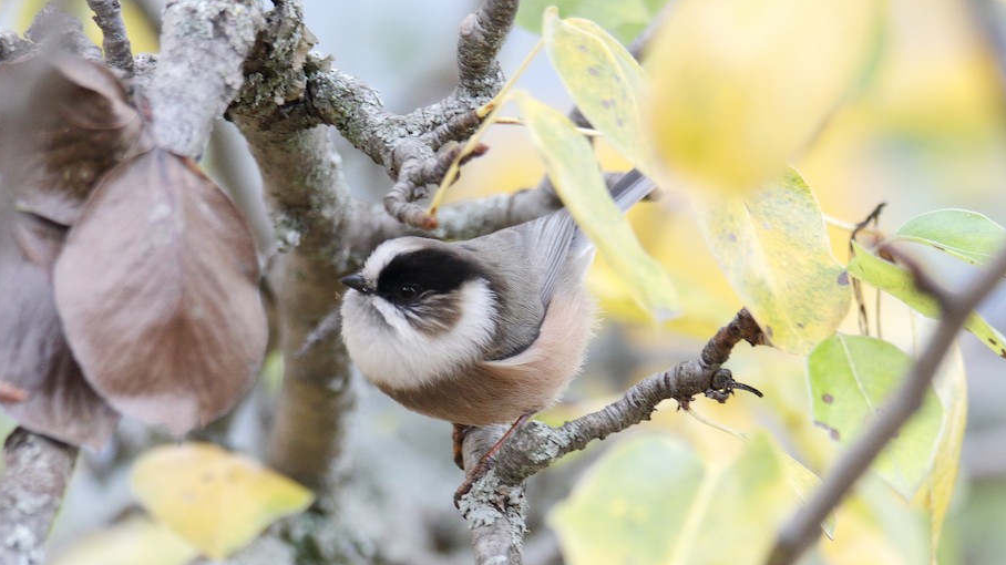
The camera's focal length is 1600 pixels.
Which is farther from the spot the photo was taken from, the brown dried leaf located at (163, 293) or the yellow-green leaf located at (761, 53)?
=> brown dried leaf
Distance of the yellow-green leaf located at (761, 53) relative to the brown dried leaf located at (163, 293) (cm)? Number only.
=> 11.8
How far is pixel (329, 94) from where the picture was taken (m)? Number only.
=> 0.350
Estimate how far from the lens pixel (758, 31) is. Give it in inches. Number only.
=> 9.2
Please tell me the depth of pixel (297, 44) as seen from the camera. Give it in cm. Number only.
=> 34.1
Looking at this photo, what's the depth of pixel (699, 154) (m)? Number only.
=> 0.232
